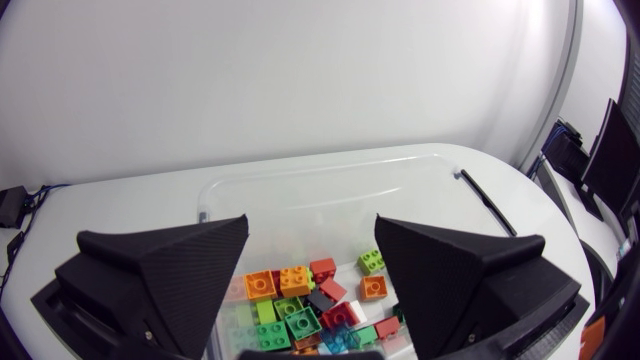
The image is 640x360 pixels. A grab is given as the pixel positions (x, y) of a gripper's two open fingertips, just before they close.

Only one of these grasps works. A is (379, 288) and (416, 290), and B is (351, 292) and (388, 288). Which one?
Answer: B

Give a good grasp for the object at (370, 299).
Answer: [[351, 288], [389, 294]]

